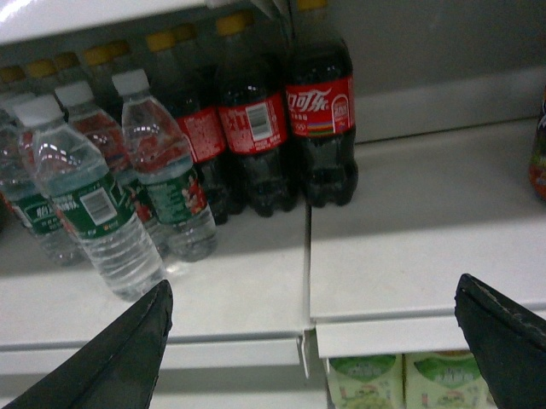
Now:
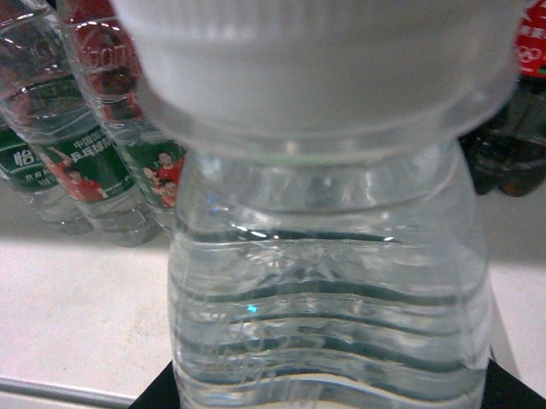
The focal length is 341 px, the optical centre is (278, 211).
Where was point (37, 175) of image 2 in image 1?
[49, 222]
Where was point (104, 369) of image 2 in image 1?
[85, 329]
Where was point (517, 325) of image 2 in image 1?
[325, 268]
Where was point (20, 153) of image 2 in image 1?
[40, 208]
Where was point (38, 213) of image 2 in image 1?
[47, 250]
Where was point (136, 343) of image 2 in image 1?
[106, 314]
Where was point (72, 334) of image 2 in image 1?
[66, 316]
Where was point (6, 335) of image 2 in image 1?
[23, 324]
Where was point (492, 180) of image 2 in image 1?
[324, 196]
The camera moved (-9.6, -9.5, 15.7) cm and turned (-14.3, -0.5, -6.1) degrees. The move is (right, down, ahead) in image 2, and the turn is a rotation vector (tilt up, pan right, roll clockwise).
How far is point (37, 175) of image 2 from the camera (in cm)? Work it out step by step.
In image 1: (49, 222)
Lens distortion: small
With the camera's turn undone = (49, 222) rotated by (14.3, 0.5, 6.1) degrees = (51, 111)
Shift in y = 111 - 175 = -64 px
Pixels from centre = 111 - 211 = -100 px
Depth = (focal length * move down - pixels from centre * move ahead) / shift = (341 * (-9.5) - (-100) * 15.7) / (-64) = (-3239.5 - (-1570)) / (-64) = -1669.5 / (-64) = 26.1 cm
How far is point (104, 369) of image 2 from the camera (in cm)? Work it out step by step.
In image 1: (85, 329)
Lens distortion: small
With the camera's turn undone = (85, 329) rotated by (14.3, 0.5, 6.1) degrees = (91, 220)
Shift in y = 220 - 369 = -149 px
Pixels from centre = 220 - 211 = 9 px
Depth = (focal length * move down - pixels from centre * move ahead) / shift = (341 * (-9.5) - 9 * 15.7) / (-149) = (-3239.5 - 141.3) / (-149) = -3380.8 / (-149) = 22.7 cm
